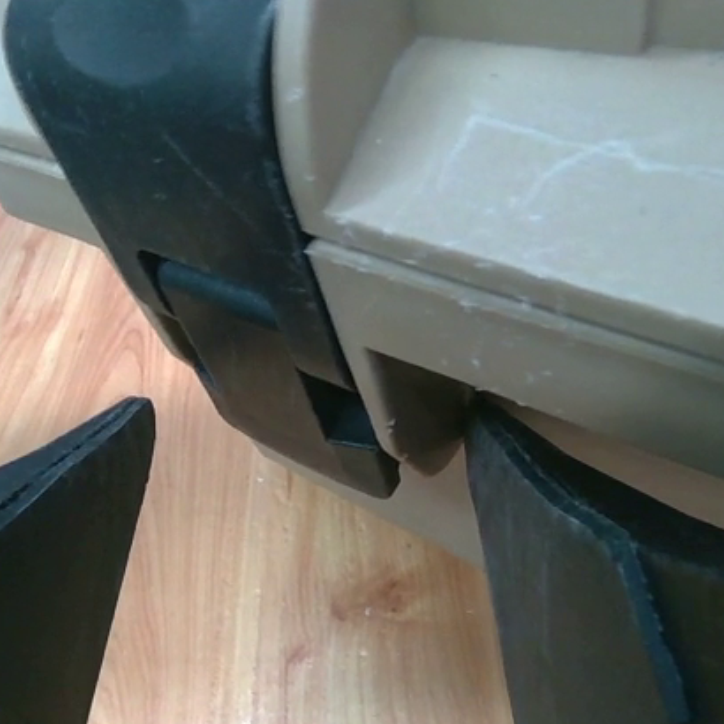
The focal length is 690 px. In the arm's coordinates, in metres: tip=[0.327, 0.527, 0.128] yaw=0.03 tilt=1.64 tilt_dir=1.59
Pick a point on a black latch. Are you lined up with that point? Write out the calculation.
Black latch: pixel (191, 207)
Going straight down, the gripper lands at: (305, 415)
Error right in the picture ≈ 0.000 m
Error up in the picture ≈ -0.015 m, ignoring height (the point only appears above the landing spot because of the viewpoint)
Picture right, in the arm's axes = (cos(yaw), sin(yaw)) = (cos(0.03), sin(0.03)) = (1.000, 0.030)
Picture up, in the arm's axes = (-sin(yaw), cos(yaw)) = (-0.030, 1.000)
Move = error right × picture right + error up × picture up = 0.000 × (1.000, 0.030) + (-0.015) × (-0.030, 1.000) = (0.000, -0.015) m
Goal = tip + move = (0.327, 0.527) + (0.000, -0.015) = (0.327, 0.512) m
Length of the move = √(0.000² + (-0.015)²) = 0.015 m
Lined up (within 0.02 m)? 0.015 < 0.02, so yes
